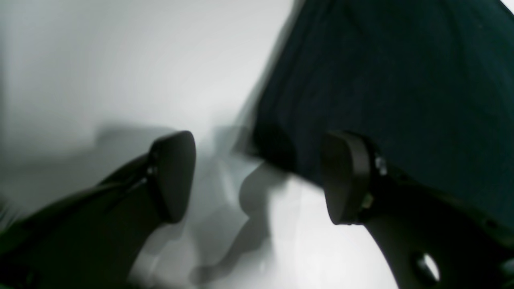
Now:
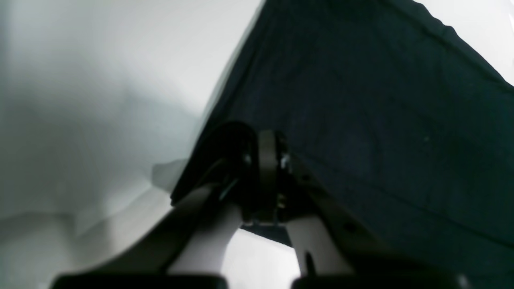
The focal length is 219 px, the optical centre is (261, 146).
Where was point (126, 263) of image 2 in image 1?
on the gripper
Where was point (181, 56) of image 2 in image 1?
out of view
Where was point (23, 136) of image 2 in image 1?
out of view
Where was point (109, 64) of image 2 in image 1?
out of view
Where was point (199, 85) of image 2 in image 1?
out of view
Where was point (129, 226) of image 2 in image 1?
[198, 52]
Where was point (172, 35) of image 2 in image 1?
out of view
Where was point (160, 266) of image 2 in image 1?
on the gripper
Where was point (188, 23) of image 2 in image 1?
out of view
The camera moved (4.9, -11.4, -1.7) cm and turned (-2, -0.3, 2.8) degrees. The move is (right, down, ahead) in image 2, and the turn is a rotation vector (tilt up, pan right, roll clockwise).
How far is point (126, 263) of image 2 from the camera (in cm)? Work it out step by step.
In image 1: it moves with the camera, so can't triangulate
Depth by eye ≈ 5.0 cm
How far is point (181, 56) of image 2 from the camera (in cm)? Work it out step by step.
In image 1: out of view, so can't triangulate
Depth by eye ≈ 18.1 cm
